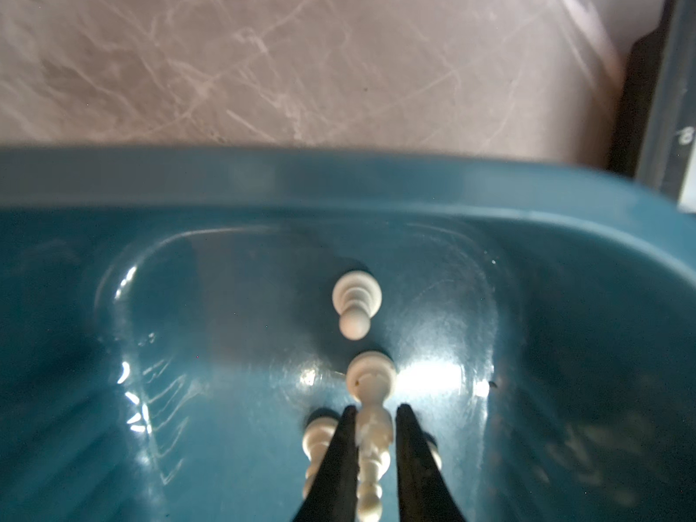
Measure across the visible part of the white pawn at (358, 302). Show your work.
Actual size ≈ 1.9 cm
Edge pixels: (350, 271), (367, 333)
Apparent size = √((367 - 350)² + (333 - 271)²) = 64 px
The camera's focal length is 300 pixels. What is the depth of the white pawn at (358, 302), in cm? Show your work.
Depth = focal length · actual size / apparent size = 300 · 1.9 / 64 = 8.9 cm
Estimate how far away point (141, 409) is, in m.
0.107
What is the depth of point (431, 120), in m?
0.090
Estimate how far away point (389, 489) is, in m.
0.119
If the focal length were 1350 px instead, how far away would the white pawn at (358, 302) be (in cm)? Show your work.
Depth = focal length · actual size / apparent size = 1350 · 1.9 / 64 = 40.1 cm
